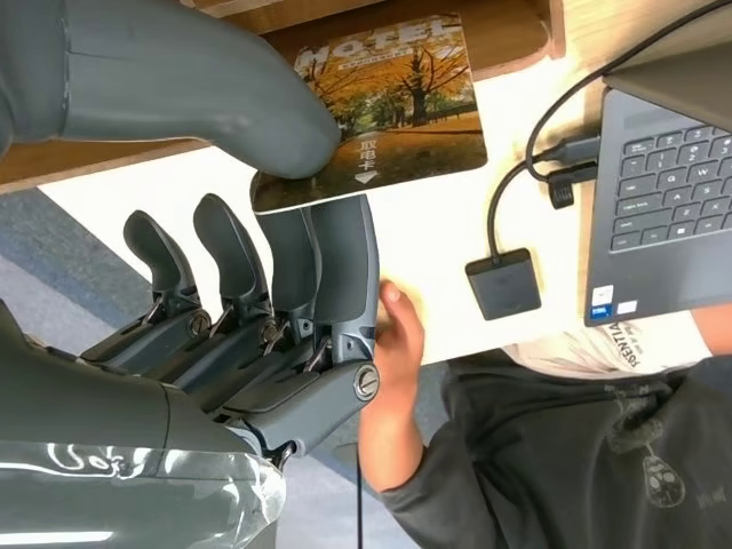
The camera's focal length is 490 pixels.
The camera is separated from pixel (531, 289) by 19in.
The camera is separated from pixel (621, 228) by 17in.
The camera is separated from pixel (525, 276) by 19in.
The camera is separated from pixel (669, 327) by 22in.
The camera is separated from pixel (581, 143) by 15in.
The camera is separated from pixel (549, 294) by 20in.
